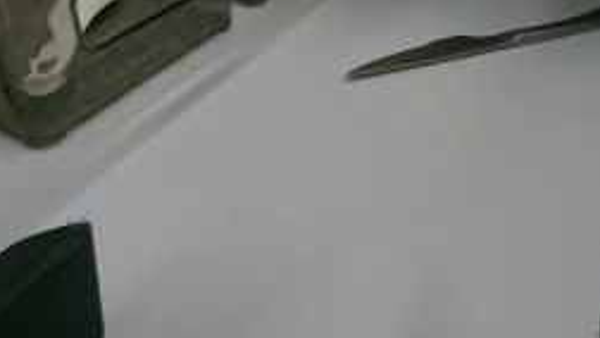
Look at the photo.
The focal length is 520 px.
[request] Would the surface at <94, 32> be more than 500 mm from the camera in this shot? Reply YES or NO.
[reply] NO
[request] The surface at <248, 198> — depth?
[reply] 218 mm
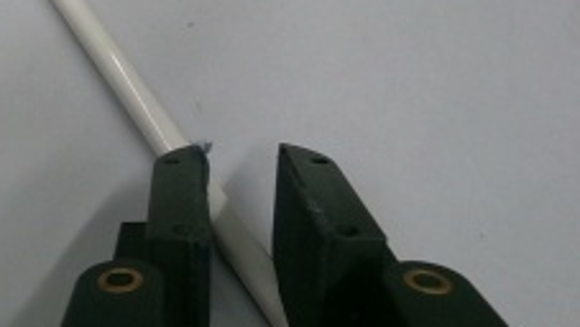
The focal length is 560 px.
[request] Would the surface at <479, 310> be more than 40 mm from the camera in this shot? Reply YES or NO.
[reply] YES
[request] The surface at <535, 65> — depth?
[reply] 148 mm
